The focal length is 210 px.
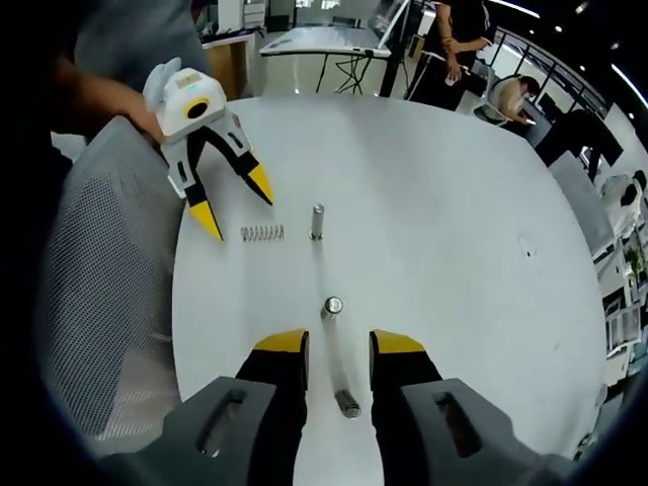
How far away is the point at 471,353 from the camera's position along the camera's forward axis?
0.669 feet

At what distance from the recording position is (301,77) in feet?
6.894

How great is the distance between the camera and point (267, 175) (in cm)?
29.9

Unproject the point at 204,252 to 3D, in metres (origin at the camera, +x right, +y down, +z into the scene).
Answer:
(-0.158, 0.015, 0.232)

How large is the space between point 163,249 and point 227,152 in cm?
15.6

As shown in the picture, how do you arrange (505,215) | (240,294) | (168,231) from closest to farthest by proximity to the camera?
(240,294) → (168,231) → (505,215)

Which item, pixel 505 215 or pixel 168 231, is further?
pixel 505 215

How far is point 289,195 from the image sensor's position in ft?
0.934

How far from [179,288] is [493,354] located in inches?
16.46

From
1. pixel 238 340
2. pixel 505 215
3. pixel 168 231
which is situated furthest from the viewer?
pixel 505 215

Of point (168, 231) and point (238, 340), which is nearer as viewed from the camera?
point (238, 340)

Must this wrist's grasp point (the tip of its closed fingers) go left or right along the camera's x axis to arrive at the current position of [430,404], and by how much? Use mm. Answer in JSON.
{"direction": "right", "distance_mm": 26}

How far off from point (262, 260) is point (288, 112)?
0.331 meters

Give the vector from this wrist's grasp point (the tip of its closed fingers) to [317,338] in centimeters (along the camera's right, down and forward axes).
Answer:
(-1.9, 3.8, 7.8)

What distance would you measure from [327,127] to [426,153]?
20.2cm

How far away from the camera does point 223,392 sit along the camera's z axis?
49mm

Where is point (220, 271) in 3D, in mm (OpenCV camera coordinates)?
(-130, 36, 224)

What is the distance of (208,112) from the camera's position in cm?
16.2

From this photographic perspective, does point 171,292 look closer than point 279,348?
No

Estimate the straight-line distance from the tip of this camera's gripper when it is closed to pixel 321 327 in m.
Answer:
0.090

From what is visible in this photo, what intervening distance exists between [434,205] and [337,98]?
0.353 m

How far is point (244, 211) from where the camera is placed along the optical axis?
266 mm

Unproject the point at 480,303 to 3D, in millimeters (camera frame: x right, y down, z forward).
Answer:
(205, 87, 238)

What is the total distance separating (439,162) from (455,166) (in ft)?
0.130

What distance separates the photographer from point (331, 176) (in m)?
0.310

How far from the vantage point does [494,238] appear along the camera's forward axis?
0.296 metres

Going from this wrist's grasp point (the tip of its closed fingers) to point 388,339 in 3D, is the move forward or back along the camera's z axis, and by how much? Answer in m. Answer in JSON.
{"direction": "back", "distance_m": 0.032}
